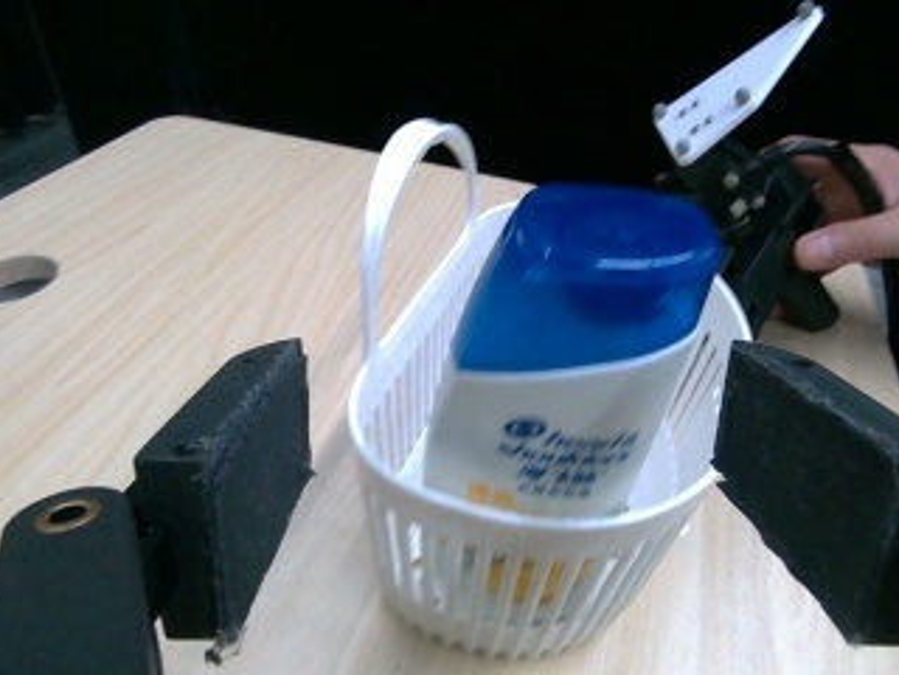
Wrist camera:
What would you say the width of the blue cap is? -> Around 4.8 cm.
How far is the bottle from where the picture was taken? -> Around 13.1 cm.
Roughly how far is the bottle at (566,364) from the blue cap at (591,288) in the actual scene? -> Around 1.9 cm.
